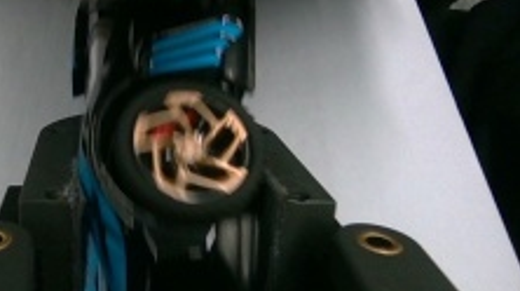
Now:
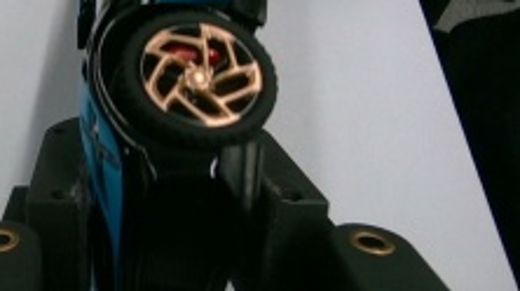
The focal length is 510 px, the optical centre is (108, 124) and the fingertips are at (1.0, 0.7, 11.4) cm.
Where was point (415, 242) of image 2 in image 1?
[423, 241]
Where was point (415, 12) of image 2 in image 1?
[412, 16]
